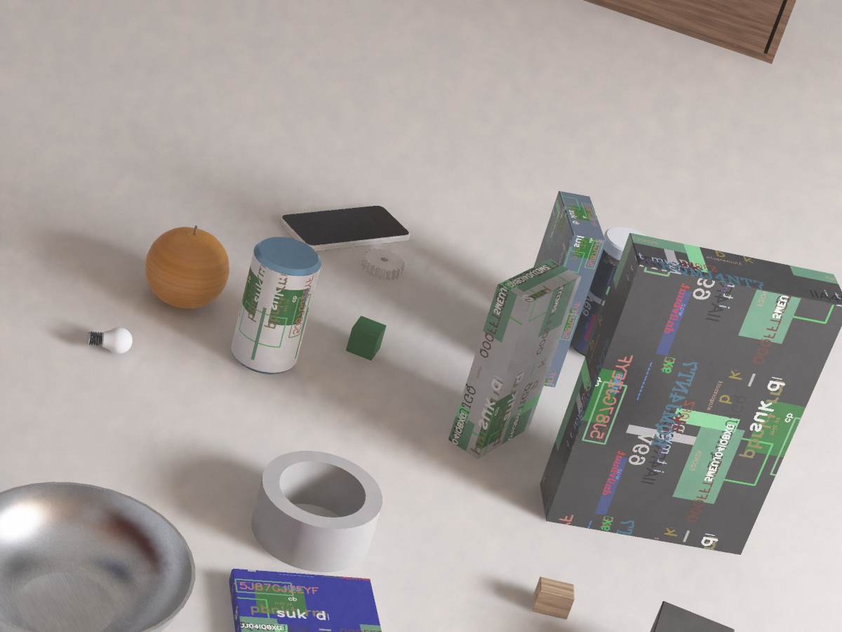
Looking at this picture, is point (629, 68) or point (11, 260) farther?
point (629, 68)

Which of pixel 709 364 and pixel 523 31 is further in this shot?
pixel 523 31

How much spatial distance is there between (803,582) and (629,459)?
215 millimetres

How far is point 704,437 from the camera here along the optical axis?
1615 millimetres

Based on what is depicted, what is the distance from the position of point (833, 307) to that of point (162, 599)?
622 millimetres

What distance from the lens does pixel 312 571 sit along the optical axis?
151.6 cm

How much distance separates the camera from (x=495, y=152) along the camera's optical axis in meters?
2.30

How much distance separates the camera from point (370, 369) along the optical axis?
1.80 m

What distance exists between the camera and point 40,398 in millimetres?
1625

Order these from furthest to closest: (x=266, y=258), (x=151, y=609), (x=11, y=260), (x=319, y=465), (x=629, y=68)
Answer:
(x=629, y=68) > (x=11, y=260) > (x=266, y=258) > (x=319, y=465) > (x=151, y=609)

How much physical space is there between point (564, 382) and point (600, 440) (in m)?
0.27

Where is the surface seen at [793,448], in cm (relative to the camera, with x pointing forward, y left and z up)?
(187.7, -39.1, -13.9)

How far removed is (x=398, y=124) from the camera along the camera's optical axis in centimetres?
230.2

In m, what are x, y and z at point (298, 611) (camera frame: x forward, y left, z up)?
(1.449, 0.099, -0.239)

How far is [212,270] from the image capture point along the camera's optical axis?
177.3cm

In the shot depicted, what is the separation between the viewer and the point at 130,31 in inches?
92.06

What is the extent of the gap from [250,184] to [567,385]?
0.46m
